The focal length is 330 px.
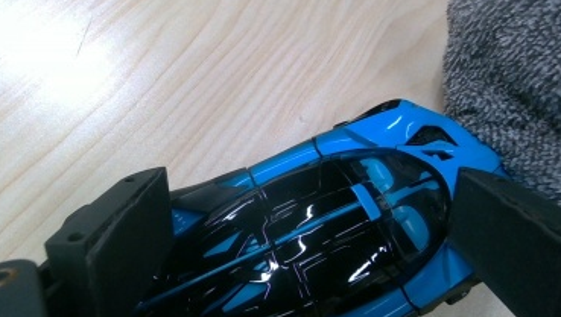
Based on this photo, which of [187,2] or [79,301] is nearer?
[79,301]

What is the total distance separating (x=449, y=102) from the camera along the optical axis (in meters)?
0.139

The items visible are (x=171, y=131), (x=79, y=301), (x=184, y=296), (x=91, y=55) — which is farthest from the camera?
(x=91, y=55)

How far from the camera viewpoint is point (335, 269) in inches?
3.62

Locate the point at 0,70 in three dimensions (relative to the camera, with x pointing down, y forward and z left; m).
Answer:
(-0.045, 0.169, 0.144)

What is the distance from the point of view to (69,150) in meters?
0.145

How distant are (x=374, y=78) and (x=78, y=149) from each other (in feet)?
0.466

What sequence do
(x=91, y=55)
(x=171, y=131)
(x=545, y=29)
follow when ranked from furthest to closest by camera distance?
(x=91, y=55)
(x=171, y=131)
(x=545, y=29)

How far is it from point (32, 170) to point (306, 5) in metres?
0.161

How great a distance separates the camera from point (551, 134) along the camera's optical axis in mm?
117

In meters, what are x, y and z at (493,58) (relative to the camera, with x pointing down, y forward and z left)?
(-0.039, 0.127, -0.082)

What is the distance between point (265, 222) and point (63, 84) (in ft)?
0.444

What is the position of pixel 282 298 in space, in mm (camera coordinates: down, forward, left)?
(38, 89, 0)

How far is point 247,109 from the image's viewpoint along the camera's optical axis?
0.507 ft

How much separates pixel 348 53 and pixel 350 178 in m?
0.089

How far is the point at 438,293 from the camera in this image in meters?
0.096

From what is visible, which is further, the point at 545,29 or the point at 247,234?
the point at 545,29

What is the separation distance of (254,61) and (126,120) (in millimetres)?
68

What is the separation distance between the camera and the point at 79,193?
136 mm

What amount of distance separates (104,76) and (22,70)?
0.145ft

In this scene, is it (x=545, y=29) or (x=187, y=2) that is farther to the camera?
(x=187, y=2)

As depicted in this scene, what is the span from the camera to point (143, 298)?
78mm

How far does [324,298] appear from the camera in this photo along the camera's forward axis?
0.090 metres
